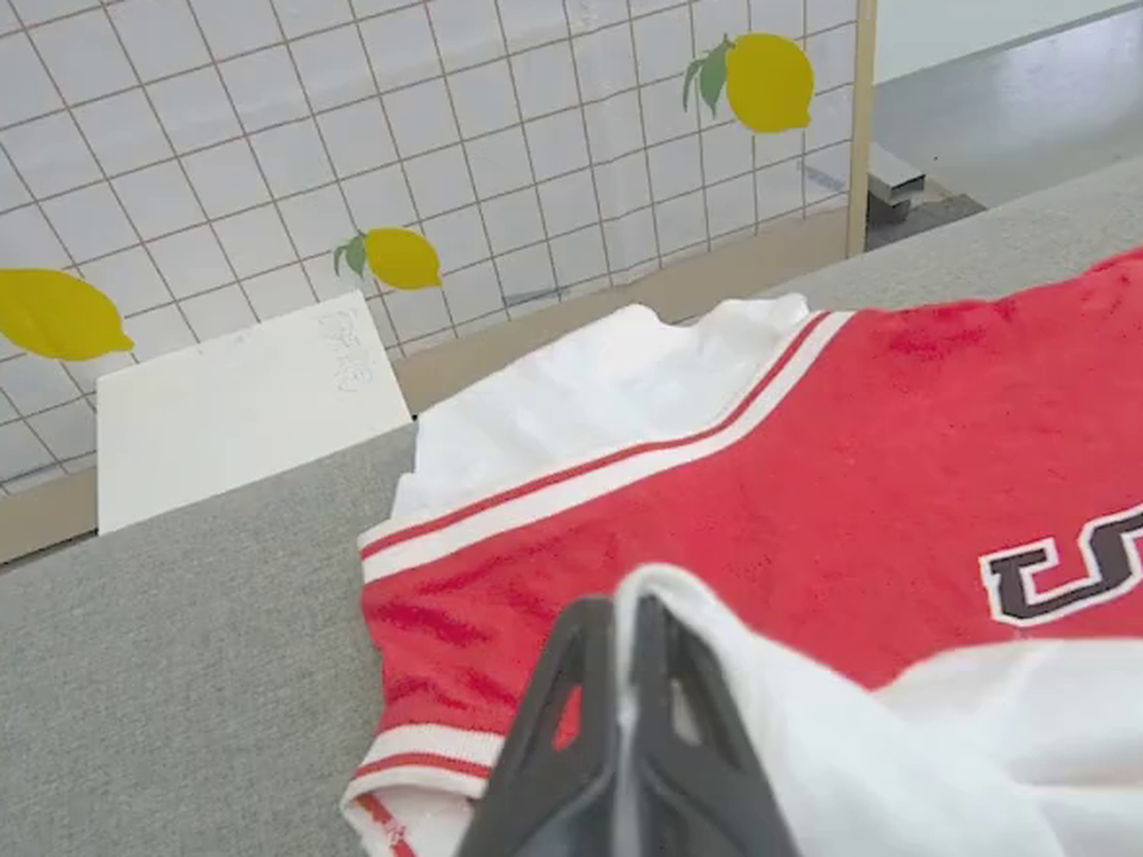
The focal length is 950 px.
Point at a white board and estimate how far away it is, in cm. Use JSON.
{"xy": [264, 396], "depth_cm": 71.6}
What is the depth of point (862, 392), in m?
0.271
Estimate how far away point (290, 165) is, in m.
0.701
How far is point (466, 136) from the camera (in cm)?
73.2
